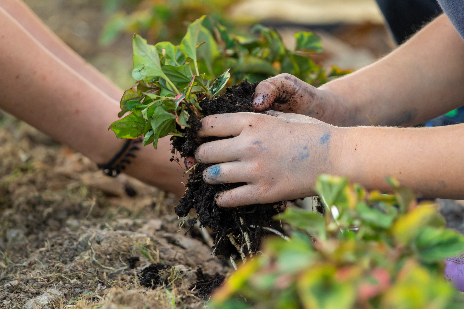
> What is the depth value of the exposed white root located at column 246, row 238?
~374 millimetres
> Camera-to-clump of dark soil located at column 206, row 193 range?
~374 millimetres
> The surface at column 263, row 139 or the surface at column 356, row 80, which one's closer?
the surface at column 263, row 139
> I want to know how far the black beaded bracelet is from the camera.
~511 millimetres
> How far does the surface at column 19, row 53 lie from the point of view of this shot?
~447 millimetres
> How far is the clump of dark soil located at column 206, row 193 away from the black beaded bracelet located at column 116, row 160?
~177 millimetres
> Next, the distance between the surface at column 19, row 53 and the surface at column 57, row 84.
~45 millimetres
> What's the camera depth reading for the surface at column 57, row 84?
~471 millimetres
